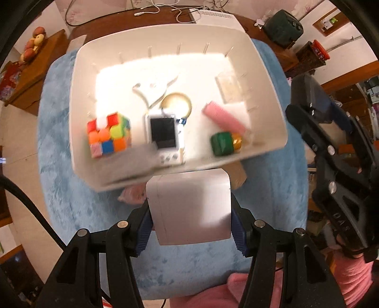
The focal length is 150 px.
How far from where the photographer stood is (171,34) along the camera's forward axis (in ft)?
0.613

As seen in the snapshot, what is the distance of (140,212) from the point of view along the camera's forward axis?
0.087m

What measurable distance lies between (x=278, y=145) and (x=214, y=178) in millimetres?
163

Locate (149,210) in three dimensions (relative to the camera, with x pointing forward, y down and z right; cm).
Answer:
(9.1, 3.5, -2.7)

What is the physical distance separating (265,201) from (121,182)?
27.3 cm

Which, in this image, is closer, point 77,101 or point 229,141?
point 77,101

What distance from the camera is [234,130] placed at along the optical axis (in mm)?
243

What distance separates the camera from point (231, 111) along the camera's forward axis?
0.854 ft

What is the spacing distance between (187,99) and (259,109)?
0.448ft

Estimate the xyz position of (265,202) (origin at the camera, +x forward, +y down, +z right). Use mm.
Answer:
(267, 94, 160)

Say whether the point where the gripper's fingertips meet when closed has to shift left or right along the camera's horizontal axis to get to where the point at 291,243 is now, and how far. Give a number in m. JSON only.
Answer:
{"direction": "right", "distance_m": 0.057}

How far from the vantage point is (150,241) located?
0.223 metres

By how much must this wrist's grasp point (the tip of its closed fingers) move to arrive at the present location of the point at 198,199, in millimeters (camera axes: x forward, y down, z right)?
(-44, -9, 5)

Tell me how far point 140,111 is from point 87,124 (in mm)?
93

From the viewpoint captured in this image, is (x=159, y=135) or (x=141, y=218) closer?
(x=141, y=218)

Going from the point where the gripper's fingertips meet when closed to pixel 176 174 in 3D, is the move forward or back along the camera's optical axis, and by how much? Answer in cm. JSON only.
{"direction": "back", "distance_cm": 3.3}

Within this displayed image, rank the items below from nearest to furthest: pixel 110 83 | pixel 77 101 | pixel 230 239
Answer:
pixel 77 101 < pixel 110 83 < pixel 230 239

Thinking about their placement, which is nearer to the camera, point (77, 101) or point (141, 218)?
point (141, 218)

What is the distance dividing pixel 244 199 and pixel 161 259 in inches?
7.76

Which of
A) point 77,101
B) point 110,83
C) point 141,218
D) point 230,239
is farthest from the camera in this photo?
point 230,239

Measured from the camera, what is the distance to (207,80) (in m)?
0.253

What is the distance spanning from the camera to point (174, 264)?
0.746 ft

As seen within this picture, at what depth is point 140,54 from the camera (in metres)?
0.221

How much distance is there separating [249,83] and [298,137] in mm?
196

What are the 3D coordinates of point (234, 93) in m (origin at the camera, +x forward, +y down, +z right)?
(0.263, -0.130, 0.091)

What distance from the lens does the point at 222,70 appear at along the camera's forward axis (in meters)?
0.260

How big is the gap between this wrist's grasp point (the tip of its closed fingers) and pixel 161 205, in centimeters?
4.7
